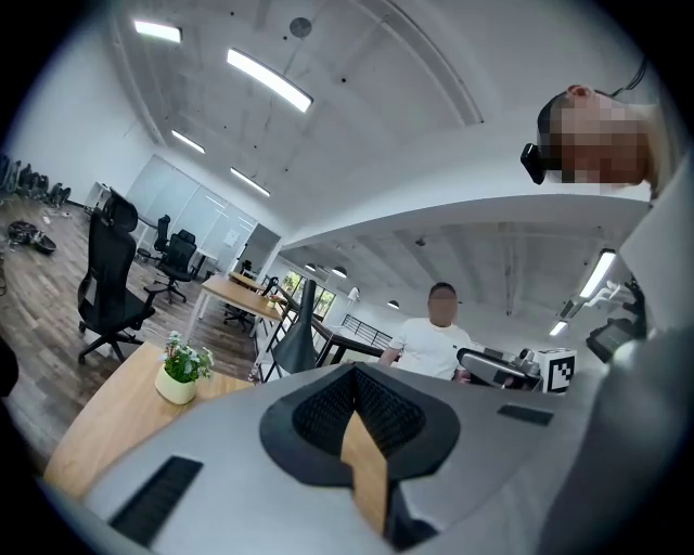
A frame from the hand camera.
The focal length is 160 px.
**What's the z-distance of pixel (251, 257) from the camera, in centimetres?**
473.8 centimetres

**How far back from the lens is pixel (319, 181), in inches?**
143.8 inches

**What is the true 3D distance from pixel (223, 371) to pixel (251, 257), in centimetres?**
416.4 centimetres

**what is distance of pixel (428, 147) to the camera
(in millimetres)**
1528 millimetres

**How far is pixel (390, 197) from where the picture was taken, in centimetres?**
158.9 centimetres

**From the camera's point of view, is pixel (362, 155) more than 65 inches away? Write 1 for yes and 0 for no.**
1

